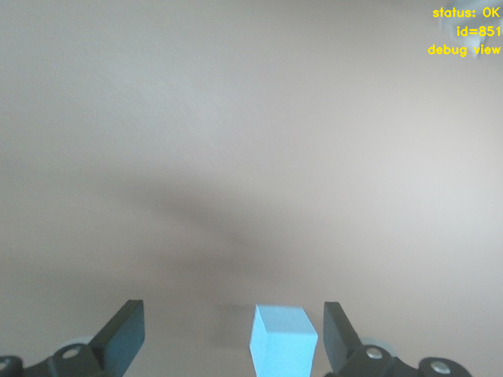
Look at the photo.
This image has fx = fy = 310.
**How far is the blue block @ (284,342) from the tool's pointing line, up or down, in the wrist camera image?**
In the eye-in-hand camera, the up/down gap between the gripper's aim and the blue block @ (284,342) is 6.9 centimetres down.

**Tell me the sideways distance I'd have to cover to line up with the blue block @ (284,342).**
Laterally, the blue block @ (284,342) lies away from the gripper tips by 3.5 centimetres to the right.

